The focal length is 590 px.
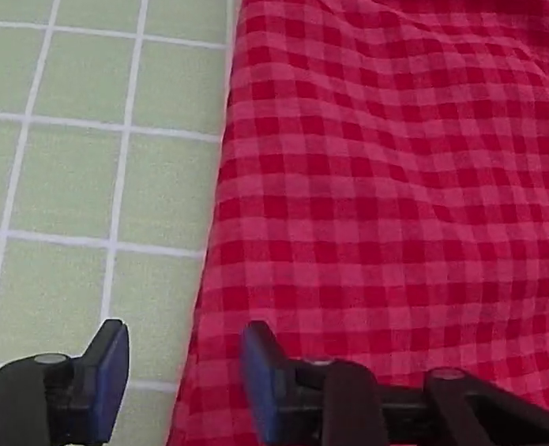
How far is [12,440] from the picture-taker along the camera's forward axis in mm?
69

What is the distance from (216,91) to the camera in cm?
23.4

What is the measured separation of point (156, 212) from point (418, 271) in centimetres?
9.5

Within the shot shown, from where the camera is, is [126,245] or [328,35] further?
[328,35]

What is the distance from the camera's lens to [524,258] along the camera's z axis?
8.55 inches

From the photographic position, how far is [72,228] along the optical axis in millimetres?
196

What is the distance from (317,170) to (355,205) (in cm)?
1.8

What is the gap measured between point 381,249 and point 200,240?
2.50 inches

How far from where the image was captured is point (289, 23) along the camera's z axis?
0.225 metres

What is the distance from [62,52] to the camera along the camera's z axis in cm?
22.3

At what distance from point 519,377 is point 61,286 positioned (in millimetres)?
172

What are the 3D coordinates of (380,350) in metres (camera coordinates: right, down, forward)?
(0.035, 0.042, 0.190)

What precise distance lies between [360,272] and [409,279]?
18mm

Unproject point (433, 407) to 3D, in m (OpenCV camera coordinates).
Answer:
(0.026, 0.030, 0.090)

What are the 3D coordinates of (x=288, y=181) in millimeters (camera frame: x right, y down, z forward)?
(5, -14, 199)

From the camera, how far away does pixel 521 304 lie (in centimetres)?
21.5

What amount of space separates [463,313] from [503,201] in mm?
50

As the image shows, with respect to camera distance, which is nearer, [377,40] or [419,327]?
[419,327]

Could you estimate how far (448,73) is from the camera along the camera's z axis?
23.8cm

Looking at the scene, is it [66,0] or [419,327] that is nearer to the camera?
[419,327]

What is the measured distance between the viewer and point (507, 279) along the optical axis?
0.212 metres
